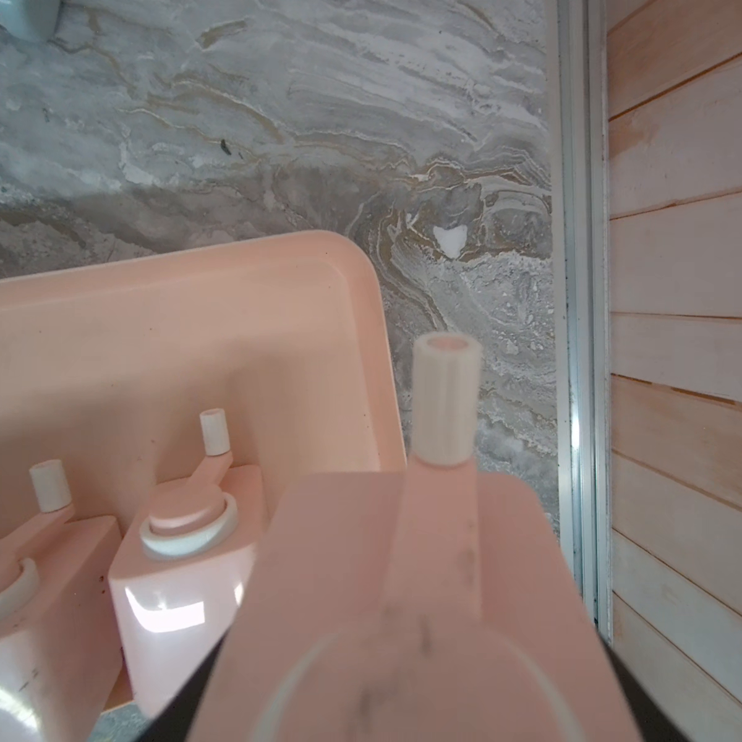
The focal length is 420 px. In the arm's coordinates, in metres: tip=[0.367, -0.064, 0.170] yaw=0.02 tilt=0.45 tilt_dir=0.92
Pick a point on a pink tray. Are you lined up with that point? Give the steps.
Pink tray: at (101, 276)
Going straight down, the gripper lands at: (340, 425)
Error right in the image ≈ -0.103 m
Error up in the image ≈ 0.075 m
Image right, in the arm's axes = (cos(yaw), sin(yaw)) = (cos(0.02), sin(0.02)) = (1.000, 0.020)
Image up, in the arm's axes = (-sin(yaw), cos(yaw)) = (-0.020, 1.000)
Move = error right × image right + error up × image up = -0.103 × (1.000, 0.020) + 0.075 × (-0.020, 1.000) = (-0.104, 0.073) m
Goal = tip + move = (0.367, -0.064) + (-0.104, 0.073) = (0.263, 0.009) m
Distance to move = √((-0.104)² + 0.073²) = 0.127 m
Lined up (within 0.02 m)? 0.127 ≥ 0.02, so no
